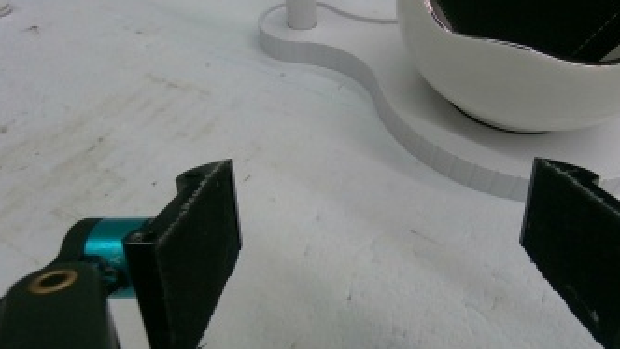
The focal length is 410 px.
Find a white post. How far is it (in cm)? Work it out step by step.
Location: (297, 12)
Edge pixels: (285, 7), (315, 5)
Apparent size = sqrt((315 - 285)^2 + (7 - 5)^2) = 30 px
Real size: about 1.9 cm
Depth = focal length * real size / apparent size = 410 * 1.9 / 30 = 26.0 cm
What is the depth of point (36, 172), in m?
0.199
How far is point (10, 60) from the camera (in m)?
0.259
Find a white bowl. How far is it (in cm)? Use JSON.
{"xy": [531, 92], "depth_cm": 15.7}
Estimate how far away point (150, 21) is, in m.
0.294
